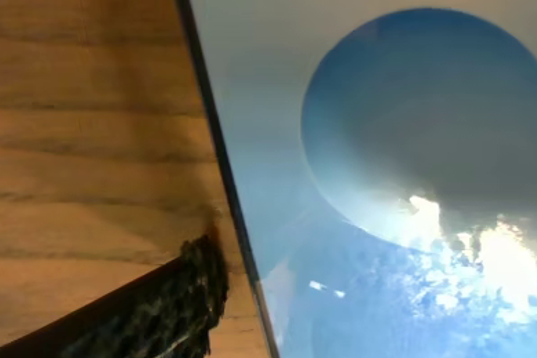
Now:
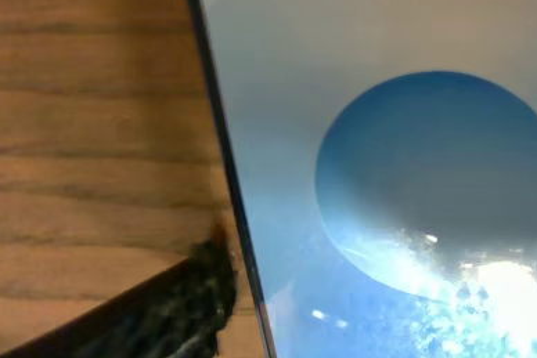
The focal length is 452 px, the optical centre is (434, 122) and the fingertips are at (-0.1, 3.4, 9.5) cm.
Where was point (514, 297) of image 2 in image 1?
[509, 250]
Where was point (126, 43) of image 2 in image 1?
out of view
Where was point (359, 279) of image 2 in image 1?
[351, 236]
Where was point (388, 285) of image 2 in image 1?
[379, 238]
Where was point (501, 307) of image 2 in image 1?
[496, 259]
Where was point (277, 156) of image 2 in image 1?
[261, 106]
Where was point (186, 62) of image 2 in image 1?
[160, 5]
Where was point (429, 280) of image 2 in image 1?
[421, 233]
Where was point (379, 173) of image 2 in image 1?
[368, 119]
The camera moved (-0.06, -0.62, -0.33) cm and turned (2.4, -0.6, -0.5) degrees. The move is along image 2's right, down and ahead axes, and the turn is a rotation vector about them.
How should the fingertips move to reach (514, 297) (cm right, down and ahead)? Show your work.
In image 1: (509, 250)
Lens distortion: small
Corrected for the turn = (509, 250) rotated by (-2.4, 0.6, 0.5) degrees = (514, 272)
Parallax in y = 272 - 297 = -25 px
Pixels from centre = 272 - 122 = 150 px
Depth = (focal length * move down - pixels from centre * move ahead) / parallax = (452 * (-0.62) - 150 * (-0.33)) / (-25) = (-280.24 - (-49.5)) / (-25) = -230.74 / (-25) = 9.2 cm
Right of the camera = (x - centre x) * depth / focal length = (514 - 434) * 9.2 / 452 = 1.6 cm
Down from the camera = (y - centre y) * depth / focal length = (297 - 122) * 9.2 / 452 = 3.6 cm
Offset = (right, down, depth) - fingertips = (1.6, 3.6, 9.2) - (-0.1, 3.4, 9.5) = (1.7, 0.2, -0.3) cm
Between the fingers? yes
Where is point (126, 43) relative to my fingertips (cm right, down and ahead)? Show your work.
In image 1: out of view, so can't triangulate
Depth ≈ 7.7 cm
Right of the camera = (x - centre x) * depth / focal length = (126 - 434) * 7.7 / 452 = -5.2 cm
Down from the camera = (y - centre y) * depth / focal length = (43 - 122) * 7.7 / 452 = -1.3 cm
Offset = (right, down, depth) - fingertips = (-5.2, -1.3, 7.7) - (-0.1, 3.4, 9.5) = (-5.1, -4.7, -1.8) cm
Between the fingers? no
